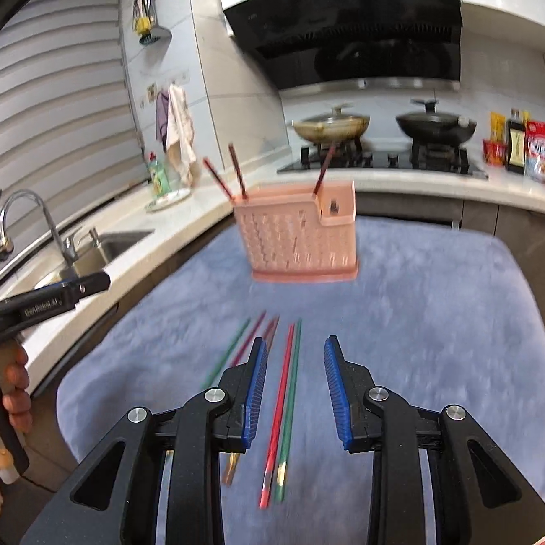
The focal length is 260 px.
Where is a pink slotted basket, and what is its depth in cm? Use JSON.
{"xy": [299, 235], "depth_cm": 38.3}
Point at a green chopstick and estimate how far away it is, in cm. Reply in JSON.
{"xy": [283, 460], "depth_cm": 20.4}
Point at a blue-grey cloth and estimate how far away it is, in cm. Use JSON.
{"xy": [439, 313], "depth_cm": 32.1}
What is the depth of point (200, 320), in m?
0.389
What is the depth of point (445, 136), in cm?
66.8
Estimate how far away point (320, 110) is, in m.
1.117
